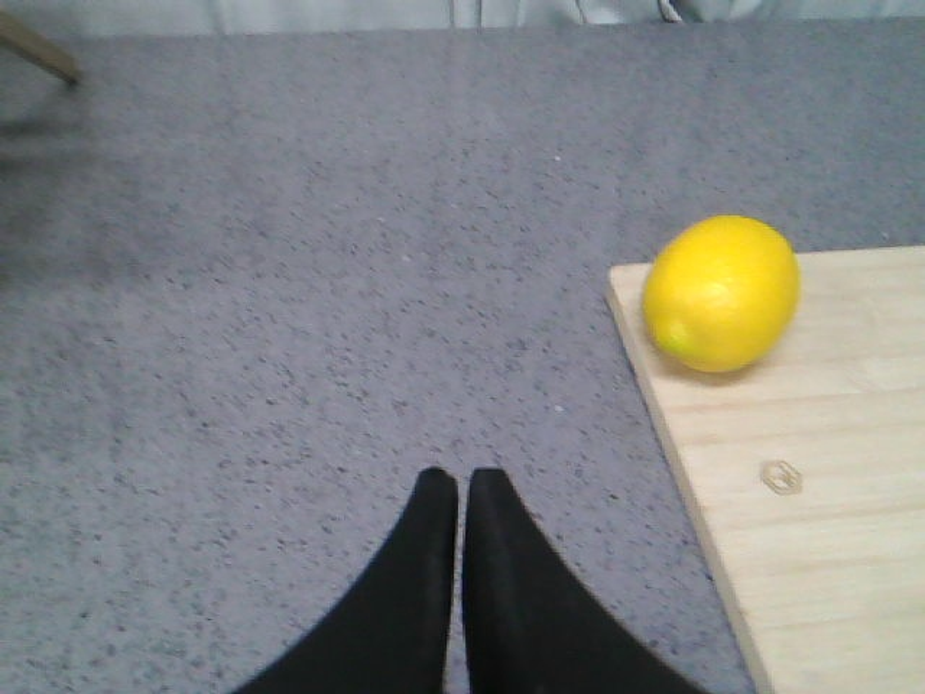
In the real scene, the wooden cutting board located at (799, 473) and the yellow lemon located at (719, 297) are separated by 8 cm, point to point.
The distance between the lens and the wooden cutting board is 31 cm.
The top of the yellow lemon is 8 cm above the work surface.
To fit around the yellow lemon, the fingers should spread 6 cm.
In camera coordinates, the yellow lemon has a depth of 31 cm.
